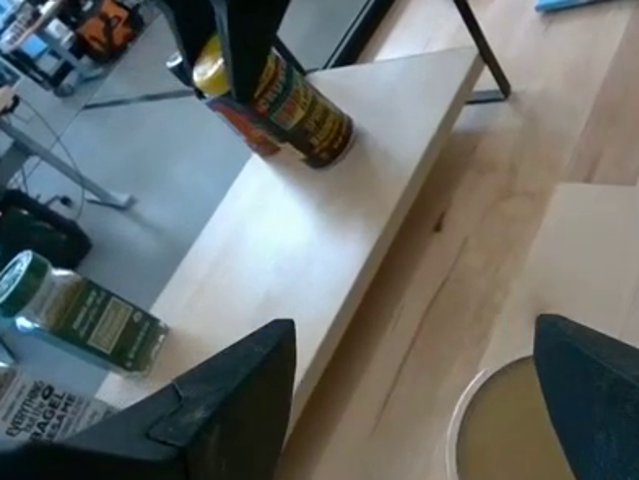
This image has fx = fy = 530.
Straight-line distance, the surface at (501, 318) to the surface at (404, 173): 110mm.
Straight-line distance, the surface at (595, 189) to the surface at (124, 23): 6193mm.
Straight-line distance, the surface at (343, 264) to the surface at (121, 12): 6175mm.
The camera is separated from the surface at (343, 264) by 323mm.
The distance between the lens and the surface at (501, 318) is 286mm.
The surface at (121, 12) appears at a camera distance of 5642mm.
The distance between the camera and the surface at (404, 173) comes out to 336mm.
